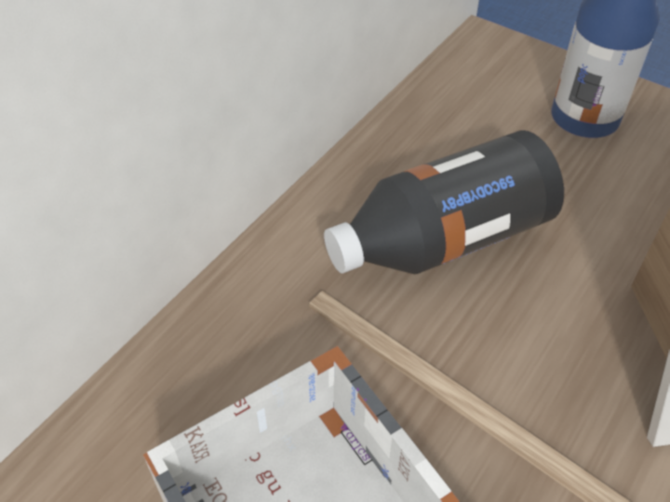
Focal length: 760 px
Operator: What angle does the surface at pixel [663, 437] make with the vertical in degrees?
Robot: 18
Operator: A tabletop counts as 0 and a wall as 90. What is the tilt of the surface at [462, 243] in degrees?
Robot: 84
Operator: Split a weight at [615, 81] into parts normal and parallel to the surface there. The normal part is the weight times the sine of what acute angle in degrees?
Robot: 0
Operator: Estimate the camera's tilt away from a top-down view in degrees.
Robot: 40
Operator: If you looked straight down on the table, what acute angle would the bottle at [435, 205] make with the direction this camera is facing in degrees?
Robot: 63
